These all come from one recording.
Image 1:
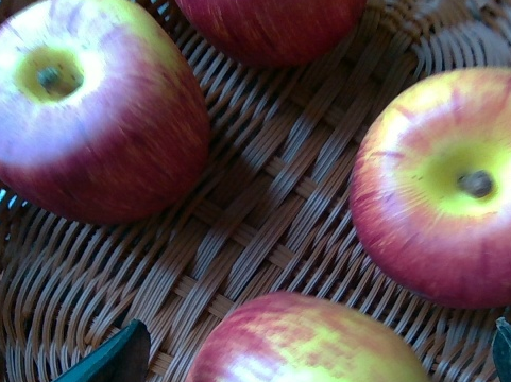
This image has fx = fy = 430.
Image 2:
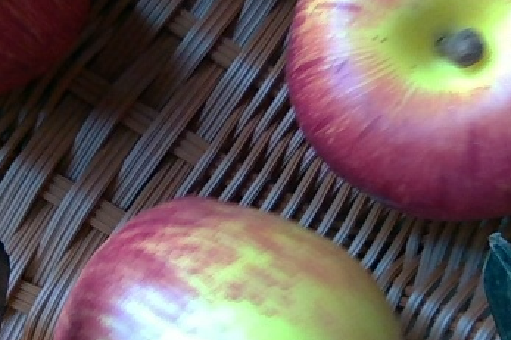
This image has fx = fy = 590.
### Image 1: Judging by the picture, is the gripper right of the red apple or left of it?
left

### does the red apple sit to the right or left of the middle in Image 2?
right

